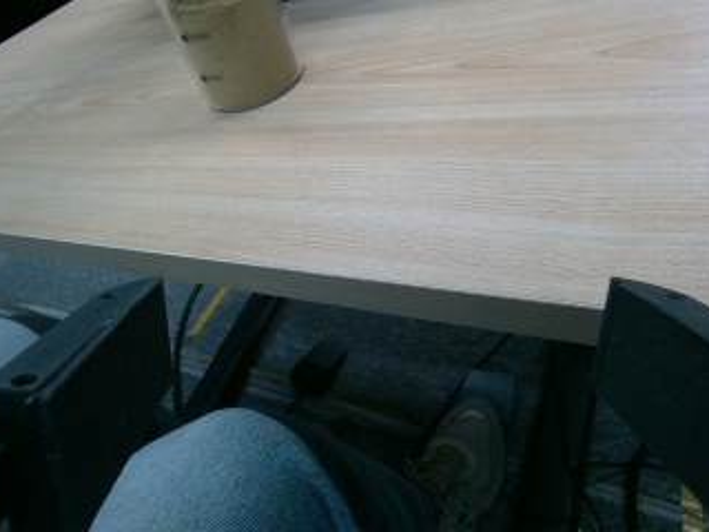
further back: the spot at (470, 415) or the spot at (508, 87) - The spot at (470, 415).
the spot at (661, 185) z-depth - 12.6 cm.
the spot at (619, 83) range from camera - 16.1 cm.
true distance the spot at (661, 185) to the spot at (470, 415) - 49.8 cm.
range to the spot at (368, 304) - 13.5 cm.
